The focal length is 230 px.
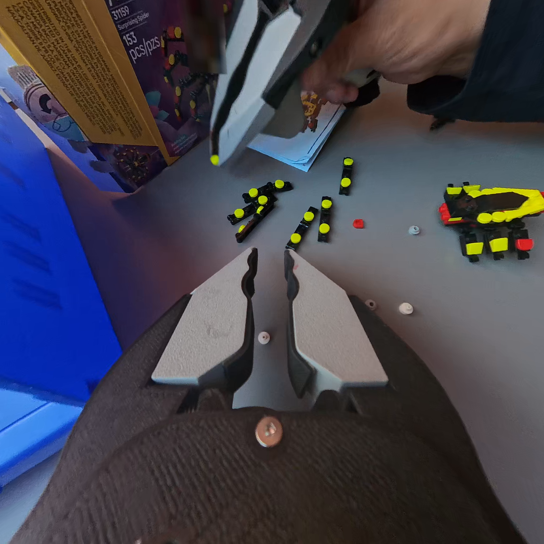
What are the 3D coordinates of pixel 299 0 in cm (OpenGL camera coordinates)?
(1.5, 14.5, -12.2)

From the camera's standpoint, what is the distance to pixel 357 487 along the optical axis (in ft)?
0.14

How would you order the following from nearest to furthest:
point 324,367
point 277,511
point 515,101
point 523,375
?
point 277,511 → point 324,367 → point 523,375 → point 515,101

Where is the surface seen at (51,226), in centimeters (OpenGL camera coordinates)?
(-14.8, 3.1, -15.3)

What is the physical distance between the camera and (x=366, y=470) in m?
0.04

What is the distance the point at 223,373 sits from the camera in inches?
2.63

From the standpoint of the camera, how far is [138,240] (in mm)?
191

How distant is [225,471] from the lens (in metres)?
0.04

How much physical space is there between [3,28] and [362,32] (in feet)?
0.63

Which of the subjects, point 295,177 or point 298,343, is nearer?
point 298,343

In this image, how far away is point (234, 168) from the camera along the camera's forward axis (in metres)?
0.22

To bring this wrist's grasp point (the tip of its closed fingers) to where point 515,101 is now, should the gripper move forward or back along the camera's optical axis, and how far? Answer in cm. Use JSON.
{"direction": "forward", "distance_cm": 2.0}

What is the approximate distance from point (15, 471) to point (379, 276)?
0.741ft

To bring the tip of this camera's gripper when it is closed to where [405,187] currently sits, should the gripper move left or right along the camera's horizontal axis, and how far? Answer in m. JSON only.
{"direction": "right", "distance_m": 0.124}

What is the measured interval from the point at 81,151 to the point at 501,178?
35.8 cm

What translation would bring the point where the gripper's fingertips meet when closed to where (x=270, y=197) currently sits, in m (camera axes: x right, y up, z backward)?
(-0.001, 0.052, -0.051)

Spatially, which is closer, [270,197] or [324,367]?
[324,367]

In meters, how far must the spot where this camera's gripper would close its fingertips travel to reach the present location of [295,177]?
0.10

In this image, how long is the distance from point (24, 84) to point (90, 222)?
0.314 feet

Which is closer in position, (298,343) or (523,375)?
(298,343)

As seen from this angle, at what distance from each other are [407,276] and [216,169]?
0.640 ft

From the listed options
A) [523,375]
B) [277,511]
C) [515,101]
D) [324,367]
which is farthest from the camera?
[515,101]

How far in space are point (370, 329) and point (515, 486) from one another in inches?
5.74

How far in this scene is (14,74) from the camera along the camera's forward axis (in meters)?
0.12

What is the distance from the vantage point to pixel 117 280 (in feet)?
0.58

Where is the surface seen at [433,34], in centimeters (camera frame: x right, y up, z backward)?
(10.2, 15.0, -14.4)

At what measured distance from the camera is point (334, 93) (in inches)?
7.17
